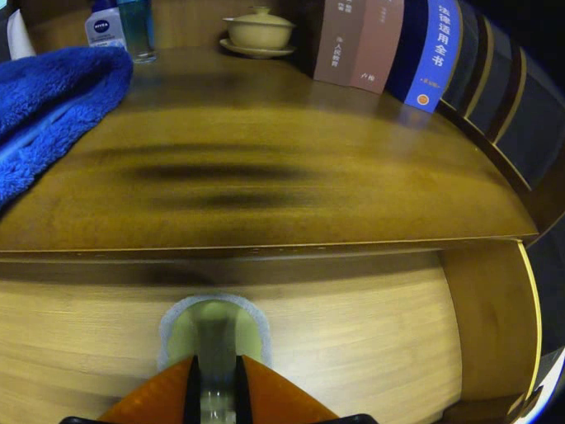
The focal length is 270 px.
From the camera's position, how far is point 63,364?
8.0 centimetres

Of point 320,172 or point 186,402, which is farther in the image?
point 320,172

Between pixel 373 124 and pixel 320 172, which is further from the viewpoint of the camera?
pixel 373 124

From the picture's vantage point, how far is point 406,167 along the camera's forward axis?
14.9cm

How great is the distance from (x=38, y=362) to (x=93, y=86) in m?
0.195

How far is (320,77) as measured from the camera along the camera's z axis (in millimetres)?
221

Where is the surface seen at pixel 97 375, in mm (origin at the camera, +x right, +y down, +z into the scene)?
(-84, 89, 83)

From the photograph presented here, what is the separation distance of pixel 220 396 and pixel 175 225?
0.091 meters

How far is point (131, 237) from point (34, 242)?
0.151 feet

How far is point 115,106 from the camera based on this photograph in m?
0.148

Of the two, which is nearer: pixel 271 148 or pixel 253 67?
pixel 271 148

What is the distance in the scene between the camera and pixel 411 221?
118 millimetres

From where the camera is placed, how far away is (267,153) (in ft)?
0.429

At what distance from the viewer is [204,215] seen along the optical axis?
0.098 m

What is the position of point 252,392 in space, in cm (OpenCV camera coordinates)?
(-0.7, 7.9, 8.2)

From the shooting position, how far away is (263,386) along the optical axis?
0.087 metres

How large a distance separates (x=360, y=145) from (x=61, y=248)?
0.162 meters

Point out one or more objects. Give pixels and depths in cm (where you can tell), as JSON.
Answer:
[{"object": "glassy handle", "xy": [215, 336]}, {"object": "folded blue towel", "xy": [7, 130], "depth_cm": 7.2}, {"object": "drawer", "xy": [82, 346], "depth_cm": 9.0}, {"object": "saucer", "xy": [259, 52], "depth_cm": 24.2}, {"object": "countertop", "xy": [263, 188], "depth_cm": 11.3}]
